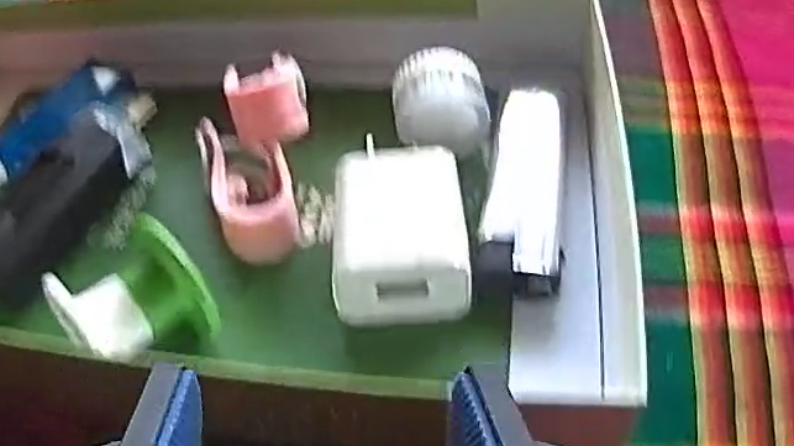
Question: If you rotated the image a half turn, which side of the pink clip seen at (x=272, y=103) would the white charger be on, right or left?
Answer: left

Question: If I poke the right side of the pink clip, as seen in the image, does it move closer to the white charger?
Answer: no

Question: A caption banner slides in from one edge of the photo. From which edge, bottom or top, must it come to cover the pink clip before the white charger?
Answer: top

